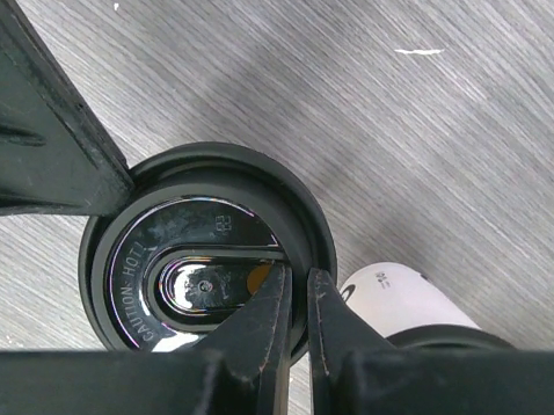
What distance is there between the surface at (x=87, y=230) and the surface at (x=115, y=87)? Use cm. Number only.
12.6
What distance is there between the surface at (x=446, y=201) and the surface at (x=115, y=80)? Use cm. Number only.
19.7
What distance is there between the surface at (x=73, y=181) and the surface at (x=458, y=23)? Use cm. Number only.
20.6
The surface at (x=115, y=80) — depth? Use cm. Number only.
25.0
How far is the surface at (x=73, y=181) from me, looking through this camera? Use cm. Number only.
13.3
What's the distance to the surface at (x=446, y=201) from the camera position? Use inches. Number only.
10.3
